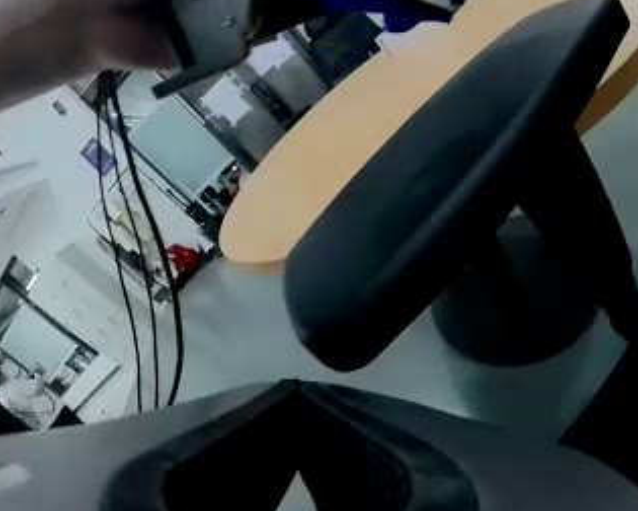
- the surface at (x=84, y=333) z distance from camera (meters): 3.34
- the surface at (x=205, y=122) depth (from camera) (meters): 3.52
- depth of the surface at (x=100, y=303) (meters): 3.36
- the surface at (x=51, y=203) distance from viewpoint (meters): 3.03
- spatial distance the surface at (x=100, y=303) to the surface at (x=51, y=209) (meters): 1.35
